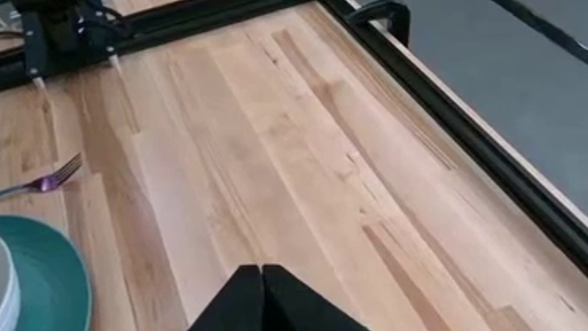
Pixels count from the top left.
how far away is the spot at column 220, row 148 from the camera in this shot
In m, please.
0.583 meters
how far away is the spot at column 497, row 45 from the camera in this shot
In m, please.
2.341 meters
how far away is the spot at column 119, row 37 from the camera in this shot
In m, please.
0.727 meters
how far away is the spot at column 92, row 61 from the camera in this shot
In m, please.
0.705 meters
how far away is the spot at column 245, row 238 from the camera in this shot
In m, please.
0.490 meters
